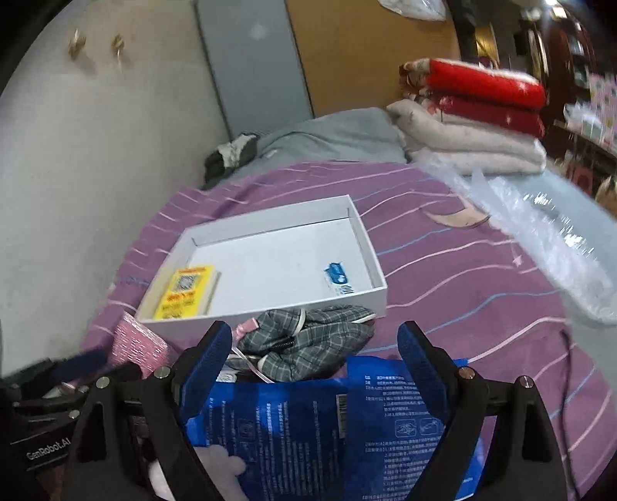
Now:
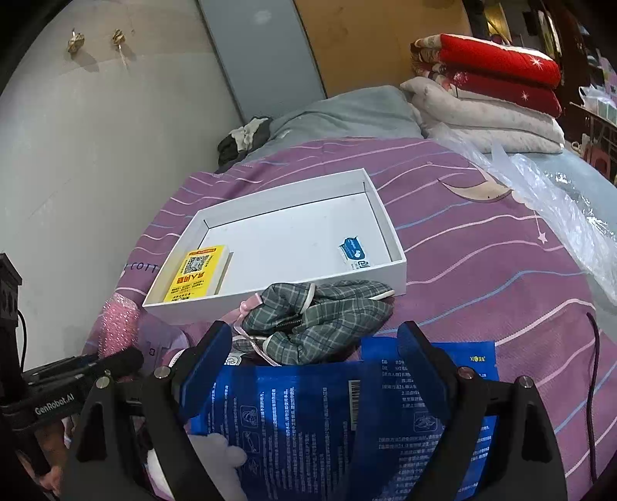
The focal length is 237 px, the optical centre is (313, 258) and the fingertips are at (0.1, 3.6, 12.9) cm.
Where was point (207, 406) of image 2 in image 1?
[205, 418]
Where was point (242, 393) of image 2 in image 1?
[239, 407]
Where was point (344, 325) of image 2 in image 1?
[331, 346]
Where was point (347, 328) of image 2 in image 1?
[334, 349]
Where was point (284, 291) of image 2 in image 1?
[278, 316]
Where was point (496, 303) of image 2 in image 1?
[469, 325]
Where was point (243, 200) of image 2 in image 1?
[231, 220]
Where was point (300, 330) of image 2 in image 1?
[293, 351]
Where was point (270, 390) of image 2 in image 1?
[265, 405]
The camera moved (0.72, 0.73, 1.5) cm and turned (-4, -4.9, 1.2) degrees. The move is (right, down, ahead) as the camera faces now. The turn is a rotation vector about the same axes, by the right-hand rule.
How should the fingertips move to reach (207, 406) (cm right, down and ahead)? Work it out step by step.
Match in image 1: (205, 418)
Lens distortion: too large to triangulate
Estimated depth ≈ 11.2 cm
Right of the camera ≈ -6.4 cm
Down from the camera ≈ 9.0 cm
Offset = (right, down, depth) - fingertips = (-6.4, 9.0, 11.2) - (0.1, 3.6, 12.9) = (-6.5, 5.4, -1.7) cm
Between the fingers? no
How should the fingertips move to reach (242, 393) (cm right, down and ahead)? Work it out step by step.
Match in image 1: (239, 407)
Lens distortion: too large to triangulate
Estimated depth ≈ 11.2 cm
Right of the camera ≈ -3.9 cm
Down from the camera ≈ 7.5 cm
Offset = (right, down, depth) - fingertips = (-3.9, 7.5, 11.2) - (0.1, 3.6, 12.9) = (-4.0, 3.9, -1.7) cm
Between the fingers? no
